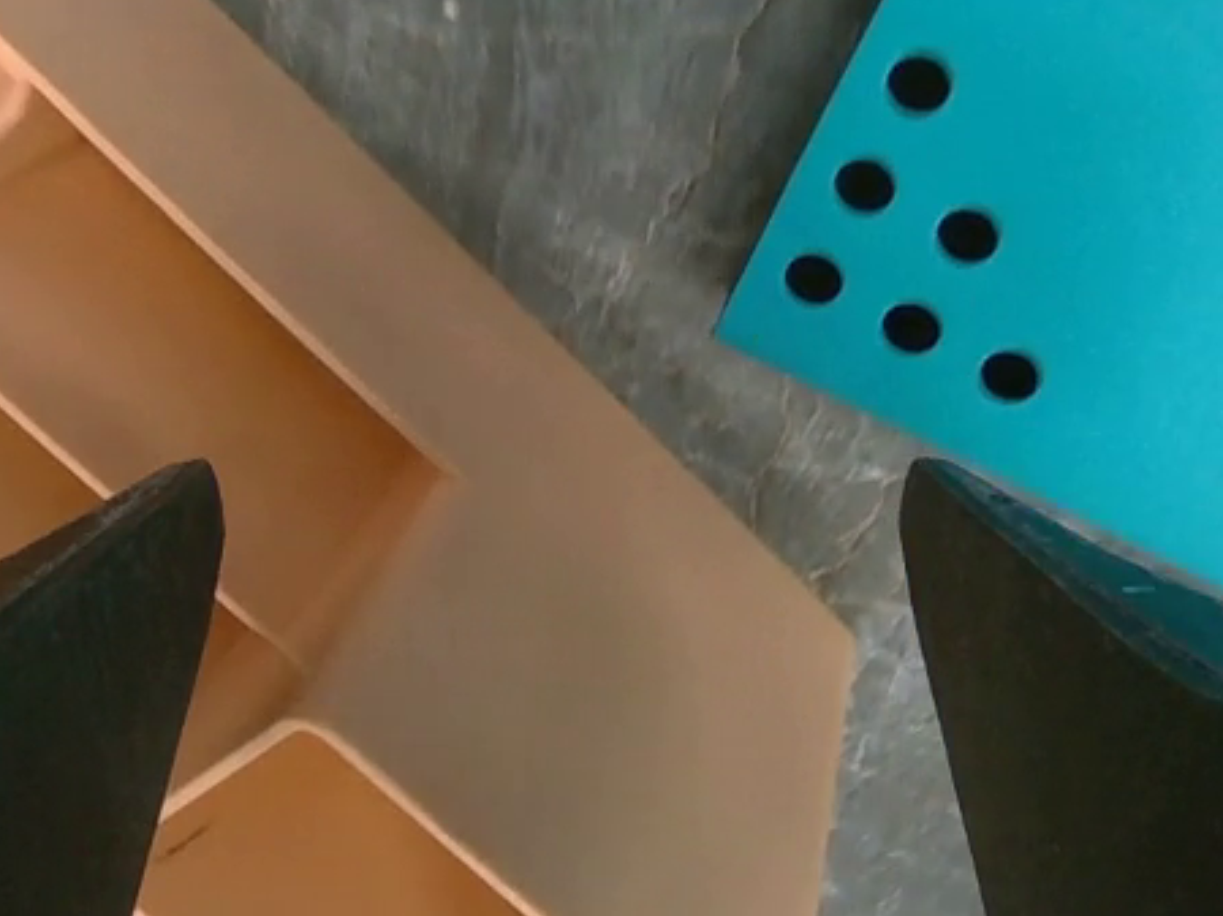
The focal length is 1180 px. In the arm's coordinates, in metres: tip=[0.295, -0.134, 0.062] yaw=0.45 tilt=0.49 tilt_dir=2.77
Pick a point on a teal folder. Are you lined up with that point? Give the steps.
Teal folder: at (1145, 254)
Where the gripper would land: (674, 295)
Gap right in the image ~ 0.065 m
Gap up in the image ~ 0.025 m
Image right, in the arm's axes = (cos(yaw), sin(yaw)) = (cos(0.45), sin(0.45)) = (0.900, 0.435)
Image up, in the arm's axes = (-sin(yaw), cos(yaw)) = (-0.435, 0.900)
Move = gap right * image right + gap up * image up = 0.065 * (0.900, 0.435) + 0.025 * (-0.435, 0.900) = (0.048, 0.051) m
New position = tip + move = (0.295, -0.134) + (0.048, 0.051) = (0.343, -0.083) m
Length of the move = sqrt(0.048**2 + 0.051**2) = 0.070 m
Lined up (within 0.02 m)? 0.070 >= 0.02, so no
